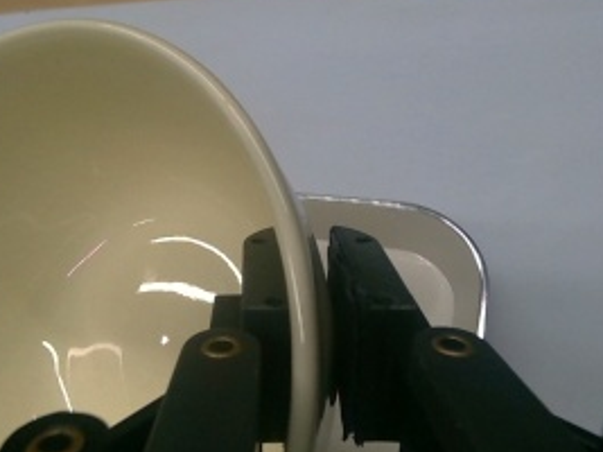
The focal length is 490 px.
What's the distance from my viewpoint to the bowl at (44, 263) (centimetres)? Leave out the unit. 16.5
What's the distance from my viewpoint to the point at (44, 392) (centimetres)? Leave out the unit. 15.8
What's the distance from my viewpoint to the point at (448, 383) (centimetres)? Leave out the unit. 6.2
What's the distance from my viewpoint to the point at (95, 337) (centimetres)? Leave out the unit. 16.2
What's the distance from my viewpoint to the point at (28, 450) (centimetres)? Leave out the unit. 5.1
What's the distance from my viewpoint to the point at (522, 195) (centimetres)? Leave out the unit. 18.7
